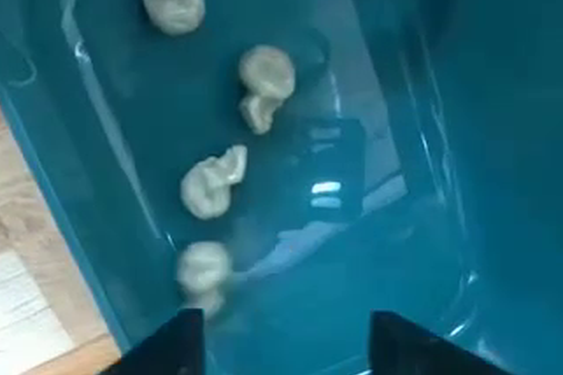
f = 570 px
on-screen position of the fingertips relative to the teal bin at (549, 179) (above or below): below
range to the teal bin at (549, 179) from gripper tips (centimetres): 7
